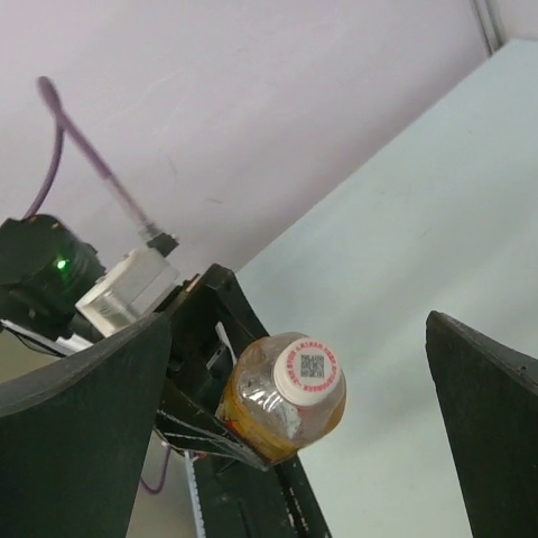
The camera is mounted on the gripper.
Q: how much left or right till im lined up with the bottle
[centimetres]
A: Left by 0.6 cm
